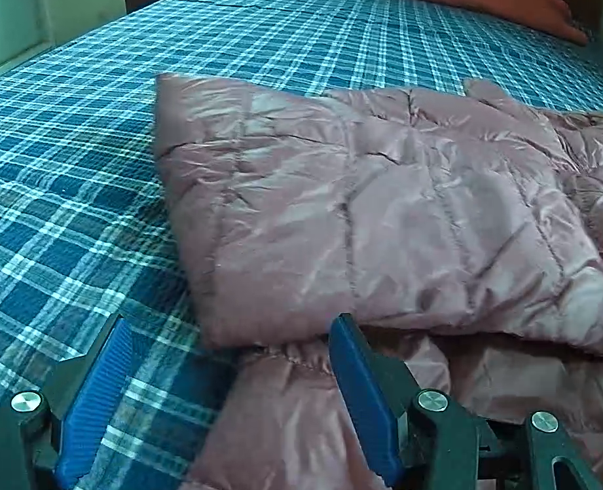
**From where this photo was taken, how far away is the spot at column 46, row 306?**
about 18.5 cm

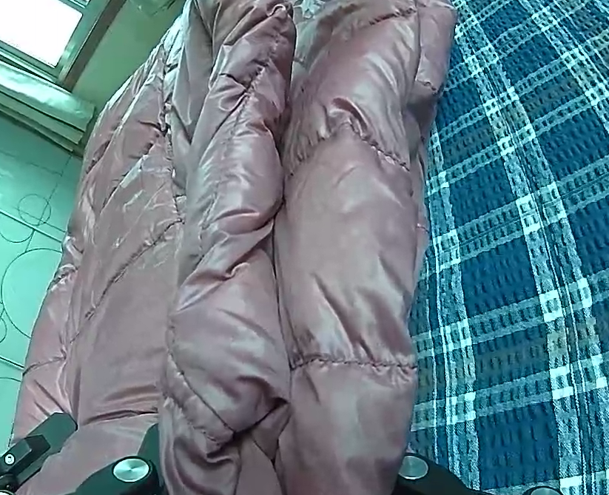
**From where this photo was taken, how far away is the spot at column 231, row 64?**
about 13.0 cm

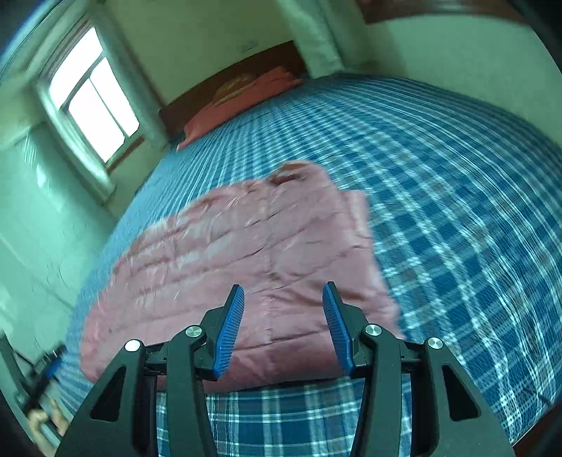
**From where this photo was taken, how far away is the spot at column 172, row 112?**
about 140.8 cm

